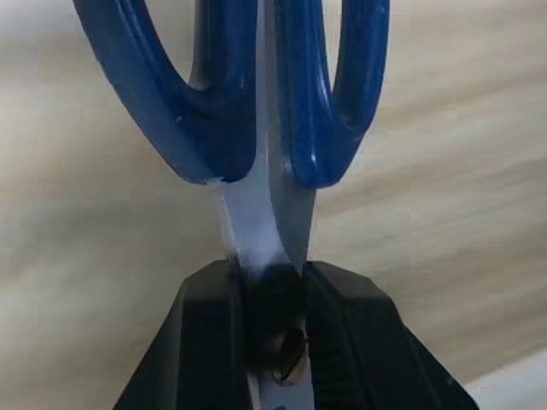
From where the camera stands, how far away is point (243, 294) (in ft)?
0.293

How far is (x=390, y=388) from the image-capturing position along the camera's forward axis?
0.067m

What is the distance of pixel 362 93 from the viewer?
0.336ft

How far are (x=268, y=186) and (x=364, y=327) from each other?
0.026 metres

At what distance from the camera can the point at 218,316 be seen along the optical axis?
0.247 feet

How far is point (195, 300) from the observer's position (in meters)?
0.081

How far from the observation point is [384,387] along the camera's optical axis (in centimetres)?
6.7

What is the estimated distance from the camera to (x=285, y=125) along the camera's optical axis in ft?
0.295

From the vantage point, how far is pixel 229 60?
0.080 m

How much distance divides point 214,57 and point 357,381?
0.152ft

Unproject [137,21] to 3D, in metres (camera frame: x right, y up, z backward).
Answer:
(-0.016, 0.022, -0.067)

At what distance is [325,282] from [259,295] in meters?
0.010

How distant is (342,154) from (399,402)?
43 mm

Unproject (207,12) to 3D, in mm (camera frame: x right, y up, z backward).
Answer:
(-9, 27, -81)

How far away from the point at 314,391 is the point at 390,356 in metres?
0.020

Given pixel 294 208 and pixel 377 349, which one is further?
pixel 294 208

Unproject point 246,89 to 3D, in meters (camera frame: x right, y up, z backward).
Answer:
(-0.004, 0.016, -0.082)

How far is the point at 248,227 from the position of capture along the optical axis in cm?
8.9
